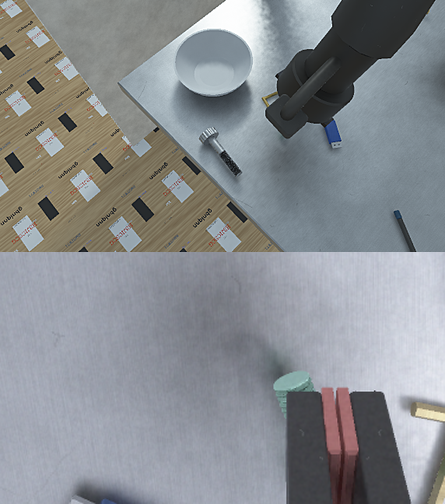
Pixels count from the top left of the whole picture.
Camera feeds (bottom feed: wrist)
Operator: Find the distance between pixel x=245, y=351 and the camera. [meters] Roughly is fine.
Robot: Approx. 0.17 m.
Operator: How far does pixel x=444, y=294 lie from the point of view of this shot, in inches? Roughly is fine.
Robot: Approx. 7 in.
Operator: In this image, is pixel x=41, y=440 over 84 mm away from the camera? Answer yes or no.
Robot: Yes.
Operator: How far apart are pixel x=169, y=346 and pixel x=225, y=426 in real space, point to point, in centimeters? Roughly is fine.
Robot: Approx. 3 cm.
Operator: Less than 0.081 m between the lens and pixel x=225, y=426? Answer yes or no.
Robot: No.
